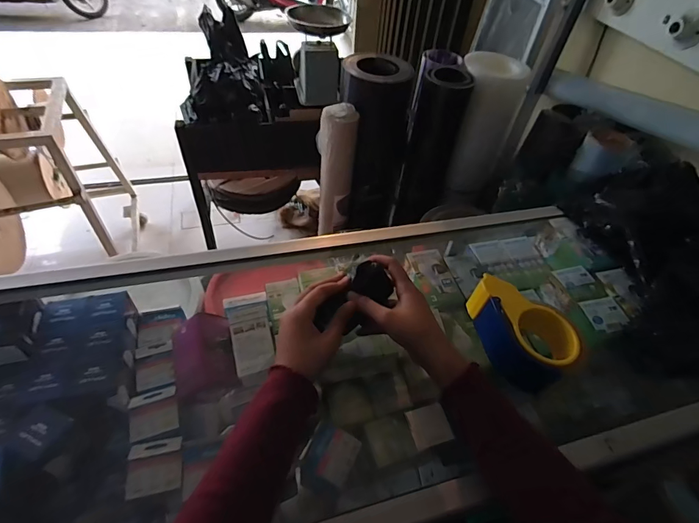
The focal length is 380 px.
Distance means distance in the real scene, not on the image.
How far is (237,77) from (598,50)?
1457 mm

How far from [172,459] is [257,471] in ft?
0.704

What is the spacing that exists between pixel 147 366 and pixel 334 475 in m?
0.313

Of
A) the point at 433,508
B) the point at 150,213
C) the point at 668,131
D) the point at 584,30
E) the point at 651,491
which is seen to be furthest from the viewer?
the point at 150,213

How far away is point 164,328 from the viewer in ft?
2.024

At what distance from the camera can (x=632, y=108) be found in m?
1.319

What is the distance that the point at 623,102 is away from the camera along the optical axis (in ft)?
4.414

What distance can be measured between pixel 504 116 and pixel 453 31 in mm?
1174

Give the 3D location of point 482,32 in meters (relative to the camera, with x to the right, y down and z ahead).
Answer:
(0.674, -1.156, 1.912)

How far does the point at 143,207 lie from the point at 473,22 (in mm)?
2222

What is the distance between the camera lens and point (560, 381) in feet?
1.377

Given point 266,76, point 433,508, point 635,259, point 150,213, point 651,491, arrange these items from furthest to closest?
1. point 150,213
2. point 266,76
3. point 635,259
4. point 651,491
5. point 433,508

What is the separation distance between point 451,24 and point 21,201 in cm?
240.0

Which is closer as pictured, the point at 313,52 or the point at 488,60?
the point at 488,60

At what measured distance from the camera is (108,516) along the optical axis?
475 mm

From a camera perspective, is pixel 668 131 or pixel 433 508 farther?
pixel 668 131

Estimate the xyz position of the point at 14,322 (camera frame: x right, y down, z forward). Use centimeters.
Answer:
(-43.0, 7.9, 50.6)

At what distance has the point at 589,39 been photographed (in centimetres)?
154.3

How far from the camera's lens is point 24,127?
128.0cm

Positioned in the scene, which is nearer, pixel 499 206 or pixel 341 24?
pixel 499 206

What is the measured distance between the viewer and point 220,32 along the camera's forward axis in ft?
5.872

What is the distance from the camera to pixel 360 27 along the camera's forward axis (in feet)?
6.834

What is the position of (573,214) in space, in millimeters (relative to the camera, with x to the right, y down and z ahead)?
(408, -85, 691)
